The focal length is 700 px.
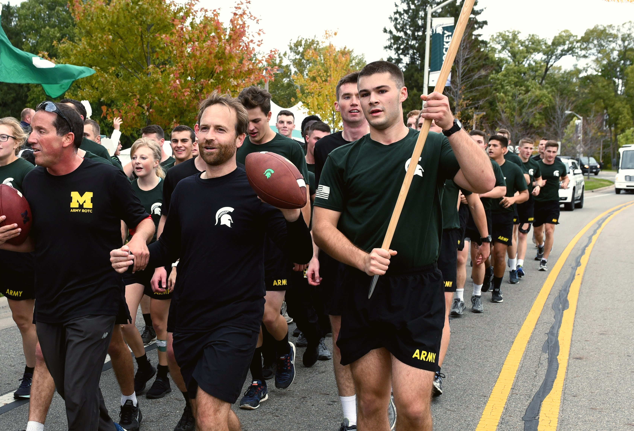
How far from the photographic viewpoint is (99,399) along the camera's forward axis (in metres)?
3.74

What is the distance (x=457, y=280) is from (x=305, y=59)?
73296 mm

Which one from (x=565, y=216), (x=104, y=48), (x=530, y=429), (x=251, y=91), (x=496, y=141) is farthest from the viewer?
(x=565, y=216)

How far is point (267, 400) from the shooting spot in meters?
5.45

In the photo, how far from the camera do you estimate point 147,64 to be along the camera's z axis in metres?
18.6

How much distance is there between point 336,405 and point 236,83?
14.2 metres

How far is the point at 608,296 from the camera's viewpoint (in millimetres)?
9515

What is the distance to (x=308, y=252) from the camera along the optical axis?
355 centimetres

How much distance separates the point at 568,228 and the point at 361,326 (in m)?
17.4

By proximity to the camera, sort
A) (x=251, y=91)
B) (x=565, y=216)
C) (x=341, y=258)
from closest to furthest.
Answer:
(x=341, y=258)
(x=251, y=91)
(x=565, y=216)

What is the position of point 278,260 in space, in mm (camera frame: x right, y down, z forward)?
(-311, 362, 5591)

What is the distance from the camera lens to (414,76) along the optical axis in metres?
57.7

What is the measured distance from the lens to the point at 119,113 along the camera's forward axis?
1940cm

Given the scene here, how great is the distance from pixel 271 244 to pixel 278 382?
3.87 feet

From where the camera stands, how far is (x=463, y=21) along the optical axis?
120 inches

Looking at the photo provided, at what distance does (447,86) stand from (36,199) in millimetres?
28995

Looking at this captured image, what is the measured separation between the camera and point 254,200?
3.58 metres

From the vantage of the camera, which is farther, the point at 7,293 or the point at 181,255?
the point at 7,293

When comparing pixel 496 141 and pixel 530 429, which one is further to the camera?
pixel 496 141

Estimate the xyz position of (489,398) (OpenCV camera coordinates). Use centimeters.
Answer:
(135, 143, 541)

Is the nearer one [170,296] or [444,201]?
[170,296]

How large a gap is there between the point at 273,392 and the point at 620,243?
39.5 ft

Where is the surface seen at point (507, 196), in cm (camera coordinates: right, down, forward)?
(265, -26, 973)
